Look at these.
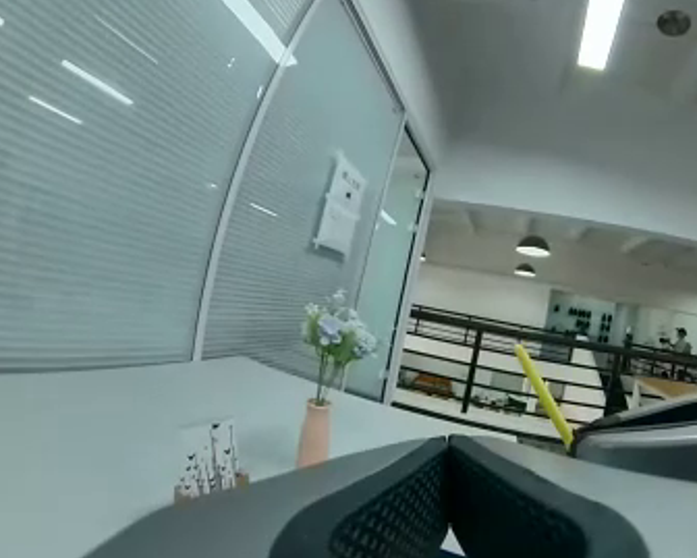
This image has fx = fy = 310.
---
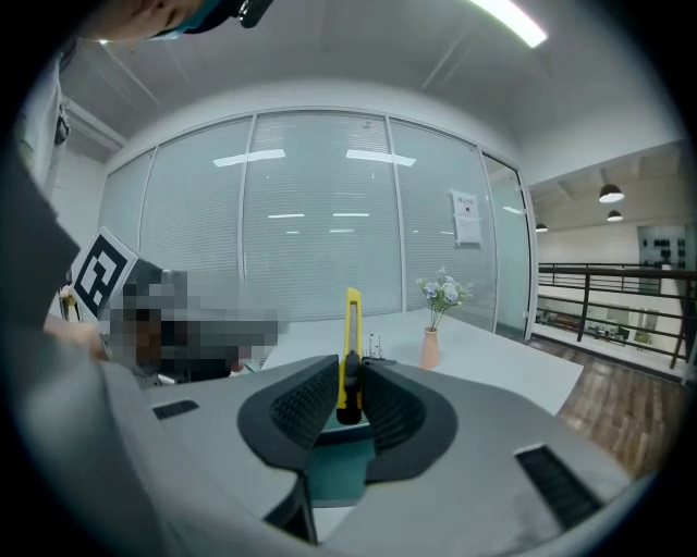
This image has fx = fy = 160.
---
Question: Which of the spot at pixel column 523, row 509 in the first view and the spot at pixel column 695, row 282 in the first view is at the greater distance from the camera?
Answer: the spot at pixel column 695, row 282 in the first view

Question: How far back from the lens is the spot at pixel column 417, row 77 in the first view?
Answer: about 7.1 feet

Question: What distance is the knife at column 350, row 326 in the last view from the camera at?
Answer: about 0.4 feet

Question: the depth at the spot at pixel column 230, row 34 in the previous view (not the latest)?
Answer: about 3.0 feet

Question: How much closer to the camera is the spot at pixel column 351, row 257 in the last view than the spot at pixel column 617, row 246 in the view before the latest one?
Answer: 7.7 feet

